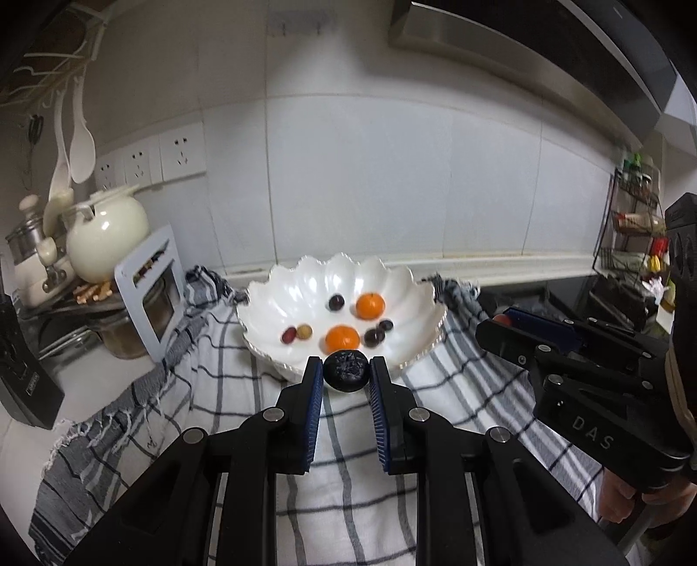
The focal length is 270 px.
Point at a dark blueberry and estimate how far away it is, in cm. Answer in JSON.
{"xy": [344, 370], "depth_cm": 11.6}
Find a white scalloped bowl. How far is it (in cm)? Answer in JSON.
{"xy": [294, 297], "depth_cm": 43.6}
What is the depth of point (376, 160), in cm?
41.8
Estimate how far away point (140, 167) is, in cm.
32.9
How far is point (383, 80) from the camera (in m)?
0.338
